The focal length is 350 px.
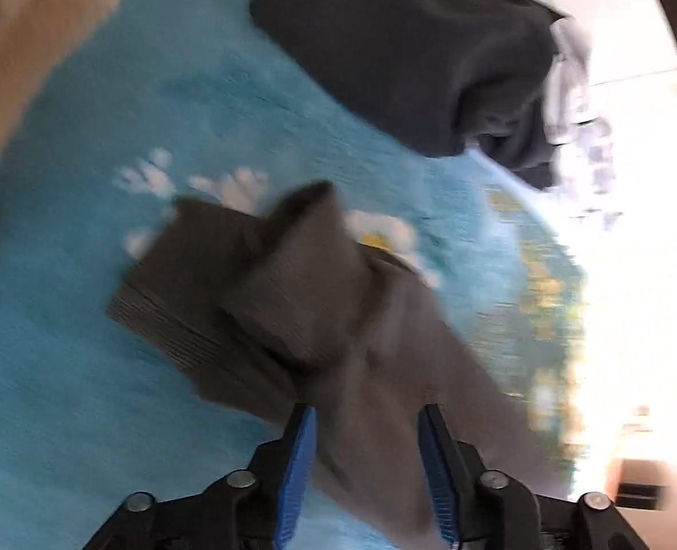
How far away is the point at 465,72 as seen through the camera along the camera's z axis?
21.5cm

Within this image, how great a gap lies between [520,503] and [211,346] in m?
0.158

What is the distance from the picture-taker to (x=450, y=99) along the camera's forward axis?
9.07 inches

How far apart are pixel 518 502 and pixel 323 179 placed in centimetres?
20.9

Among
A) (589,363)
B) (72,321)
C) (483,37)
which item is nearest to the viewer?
(72,321)

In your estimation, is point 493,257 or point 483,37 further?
point 493,257

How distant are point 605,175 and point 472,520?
790 millimetres

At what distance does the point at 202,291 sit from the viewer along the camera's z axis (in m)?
0.176

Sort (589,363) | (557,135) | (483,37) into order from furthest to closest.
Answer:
(589,363) > (557,135) > (483,37)

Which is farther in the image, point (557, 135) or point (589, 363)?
point (589, 363)

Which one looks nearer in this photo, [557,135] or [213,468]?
[213,468]

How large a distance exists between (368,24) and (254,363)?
0.240 meters

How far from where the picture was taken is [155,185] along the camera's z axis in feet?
0.549

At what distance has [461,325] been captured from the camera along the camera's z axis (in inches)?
11.40

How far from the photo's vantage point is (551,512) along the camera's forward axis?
0.188 ft

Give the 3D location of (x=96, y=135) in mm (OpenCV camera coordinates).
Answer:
(-133, -81, 148)

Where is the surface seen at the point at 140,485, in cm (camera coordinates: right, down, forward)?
(-11.6, 11.3, 14.8)

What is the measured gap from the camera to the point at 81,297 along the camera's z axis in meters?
0.139

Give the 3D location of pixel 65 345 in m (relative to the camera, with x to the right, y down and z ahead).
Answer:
(-0.137, 0.029, 0.133)

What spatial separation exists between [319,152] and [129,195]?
126mm

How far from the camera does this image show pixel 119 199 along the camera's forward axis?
0.155m

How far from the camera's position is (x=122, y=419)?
14.6 cm

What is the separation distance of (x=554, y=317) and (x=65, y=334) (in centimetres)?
52.6
